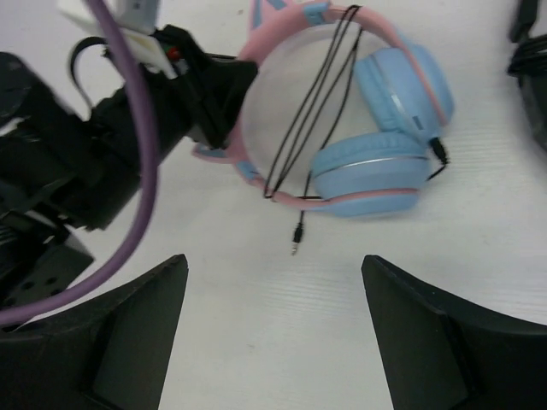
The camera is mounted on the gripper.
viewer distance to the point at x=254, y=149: 36.6 centimeters
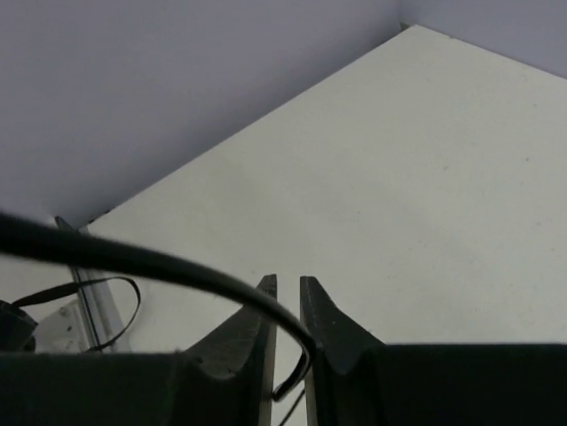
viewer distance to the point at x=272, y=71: 71.5 centimeters
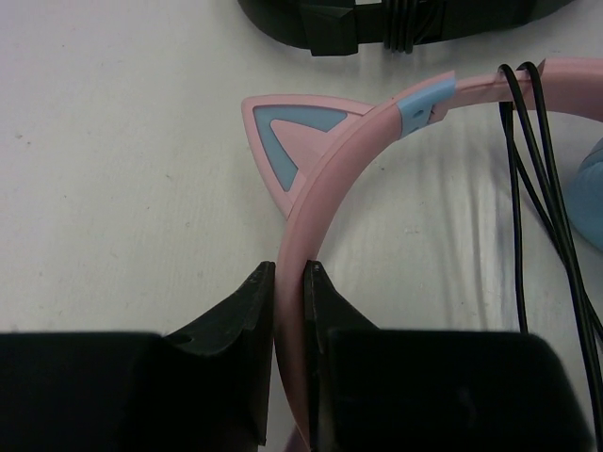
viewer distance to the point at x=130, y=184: 19.3 centimeters
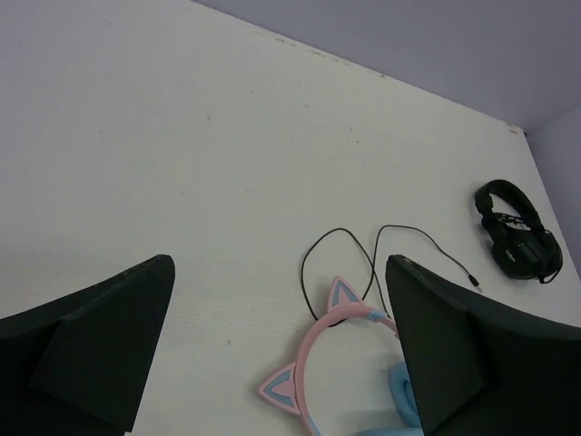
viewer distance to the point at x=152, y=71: 49.6 centimeters
